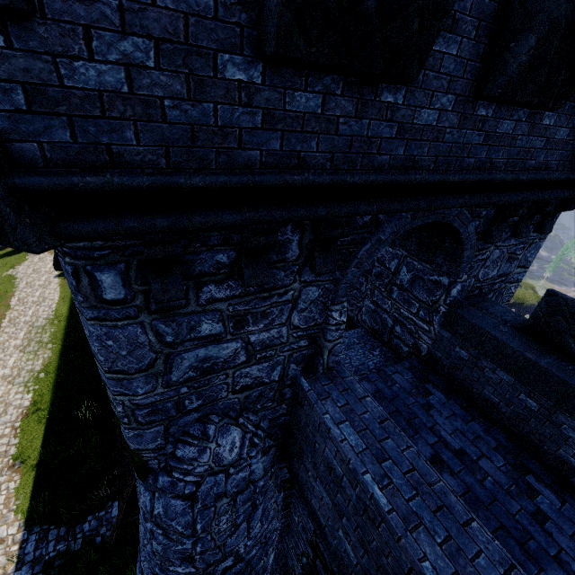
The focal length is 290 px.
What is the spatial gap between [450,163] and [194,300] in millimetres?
3544

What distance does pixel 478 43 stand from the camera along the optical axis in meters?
2.88

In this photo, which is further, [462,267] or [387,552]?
[462,267]

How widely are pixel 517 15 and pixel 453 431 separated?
612 centimetres

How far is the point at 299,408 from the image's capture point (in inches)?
203

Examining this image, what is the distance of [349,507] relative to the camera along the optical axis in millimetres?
4156

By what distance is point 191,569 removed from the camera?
16.9 feet

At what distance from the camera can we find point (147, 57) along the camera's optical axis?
183 cm

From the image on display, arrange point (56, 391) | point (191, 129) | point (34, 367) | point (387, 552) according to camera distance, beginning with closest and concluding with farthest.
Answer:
point (191, 129) → point (387, 552) → point (56, 391) → point (34, 367)

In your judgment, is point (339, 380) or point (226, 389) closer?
point (226, 389)

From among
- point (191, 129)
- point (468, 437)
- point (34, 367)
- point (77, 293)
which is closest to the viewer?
point (191, 129)

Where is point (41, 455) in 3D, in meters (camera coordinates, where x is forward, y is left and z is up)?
(13.45, 11.49, -7.88)

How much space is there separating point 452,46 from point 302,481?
6895mm

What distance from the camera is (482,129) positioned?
3502 millimetres

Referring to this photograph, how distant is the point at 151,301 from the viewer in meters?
3.18

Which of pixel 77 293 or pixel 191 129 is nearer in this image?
pixel 191 129

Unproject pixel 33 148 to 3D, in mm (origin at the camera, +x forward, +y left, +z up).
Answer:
(1799, 1588, 868)

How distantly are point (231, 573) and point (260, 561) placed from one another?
1.07 m

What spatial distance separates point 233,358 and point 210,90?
325 centimetres

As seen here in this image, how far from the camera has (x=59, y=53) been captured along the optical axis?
1.65 m

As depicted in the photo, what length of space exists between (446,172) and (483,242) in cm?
298

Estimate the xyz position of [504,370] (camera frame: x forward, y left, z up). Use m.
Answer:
(5.40, -4.07, -1.56)

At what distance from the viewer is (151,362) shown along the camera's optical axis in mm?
3580
